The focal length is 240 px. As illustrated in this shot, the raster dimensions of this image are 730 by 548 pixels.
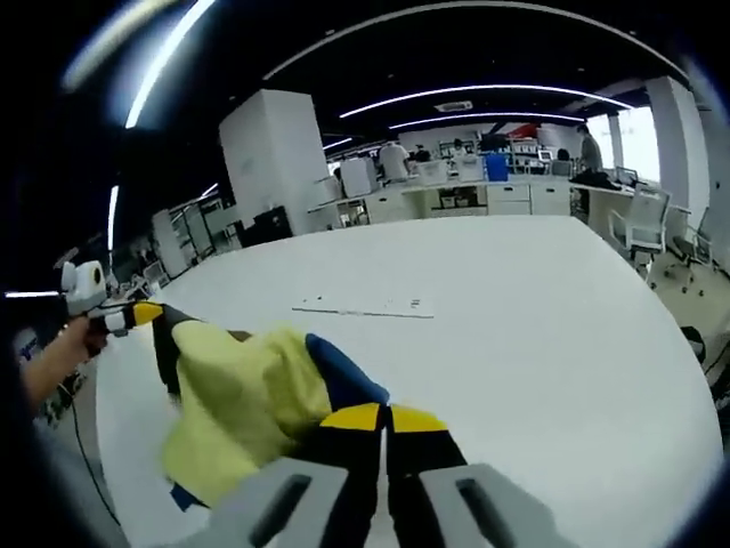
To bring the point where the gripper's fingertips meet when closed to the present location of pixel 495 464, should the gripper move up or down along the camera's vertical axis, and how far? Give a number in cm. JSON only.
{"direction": "down", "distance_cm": 8.9}

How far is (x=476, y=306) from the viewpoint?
13.75 inches

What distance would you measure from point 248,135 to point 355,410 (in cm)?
336.8

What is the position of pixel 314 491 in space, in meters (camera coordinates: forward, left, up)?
(0.045, 0.017, -0.052)

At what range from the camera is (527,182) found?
5.426ft

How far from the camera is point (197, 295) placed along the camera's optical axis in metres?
0.762

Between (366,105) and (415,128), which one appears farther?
(415,128)

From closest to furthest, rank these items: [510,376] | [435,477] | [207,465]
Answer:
[435,477] → [207,465] → [510,376]

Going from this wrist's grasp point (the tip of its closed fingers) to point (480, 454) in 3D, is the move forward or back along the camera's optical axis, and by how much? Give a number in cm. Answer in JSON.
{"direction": "forward", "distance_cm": 3.1}

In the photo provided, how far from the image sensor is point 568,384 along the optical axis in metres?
0.183

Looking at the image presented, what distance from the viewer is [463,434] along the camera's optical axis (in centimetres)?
18.2

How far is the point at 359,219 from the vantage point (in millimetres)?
3534

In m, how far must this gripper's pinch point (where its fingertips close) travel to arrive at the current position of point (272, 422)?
0.091

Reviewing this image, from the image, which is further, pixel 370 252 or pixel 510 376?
pixel 370 252

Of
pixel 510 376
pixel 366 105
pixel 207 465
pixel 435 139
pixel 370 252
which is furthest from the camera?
pixel 435 139

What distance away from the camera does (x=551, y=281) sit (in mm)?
350

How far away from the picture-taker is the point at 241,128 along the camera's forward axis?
2.192 meters

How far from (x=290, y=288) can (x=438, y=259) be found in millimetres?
363

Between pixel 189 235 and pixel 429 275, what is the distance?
6.461 m

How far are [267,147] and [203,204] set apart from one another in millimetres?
4043

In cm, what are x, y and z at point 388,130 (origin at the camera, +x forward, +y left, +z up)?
(545.3, -25.8, 436.9)

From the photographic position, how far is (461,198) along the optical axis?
418.8 centimetres

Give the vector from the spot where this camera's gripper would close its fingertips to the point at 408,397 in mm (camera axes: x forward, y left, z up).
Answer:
(108, -21, -56)

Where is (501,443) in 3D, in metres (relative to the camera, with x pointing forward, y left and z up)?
(0.161, -0.108, -0.133)

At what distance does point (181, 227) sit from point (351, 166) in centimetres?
510.5

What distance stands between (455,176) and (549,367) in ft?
7.126

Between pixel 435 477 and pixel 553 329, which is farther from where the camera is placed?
pixel 553 329
